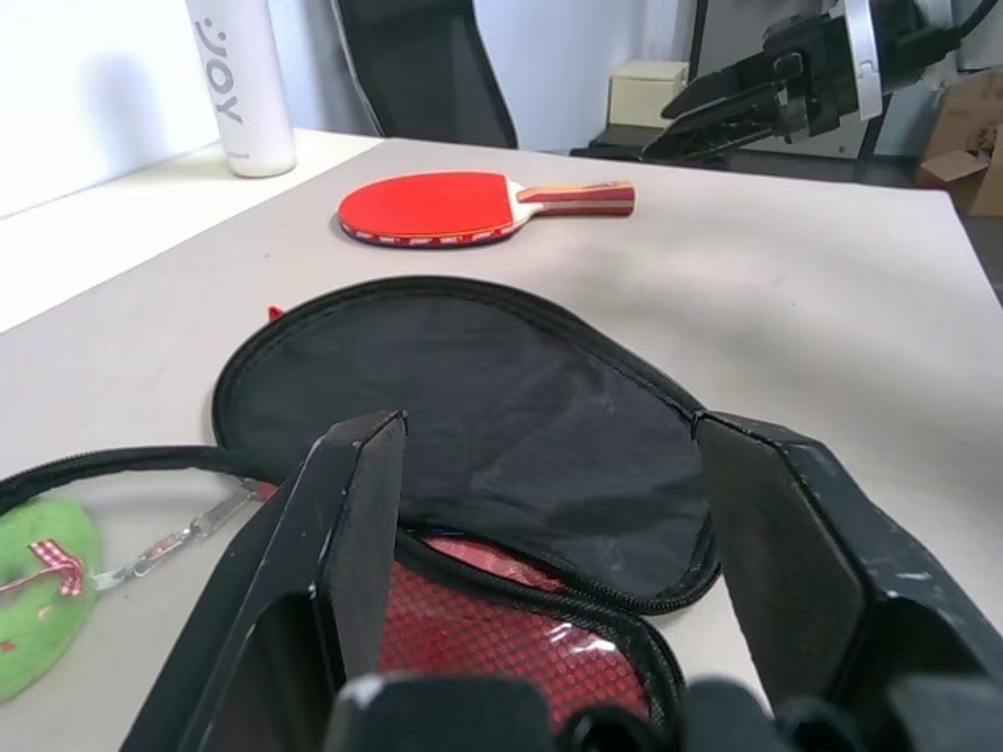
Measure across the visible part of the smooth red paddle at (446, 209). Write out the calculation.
True size ≈ 24.9 cm
Edges: (339, 209), (632, 209)
Size in the image = 632 - 339 = 293 px
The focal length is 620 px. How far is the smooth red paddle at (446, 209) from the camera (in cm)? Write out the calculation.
Distance from the camera = focal length × true size / size in the image = 620 × 24.9 / 293 = 52.7 cm
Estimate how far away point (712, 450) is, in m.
0.097
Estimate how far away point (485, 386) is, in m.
0.313
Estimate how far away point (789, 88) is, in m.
0.303
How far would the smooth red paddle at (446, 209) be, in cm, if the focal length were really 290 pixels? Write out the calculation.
Distance from the camera = focal length × true size / size in the image = 290 × 24.9 / 293 = 24.6 cm
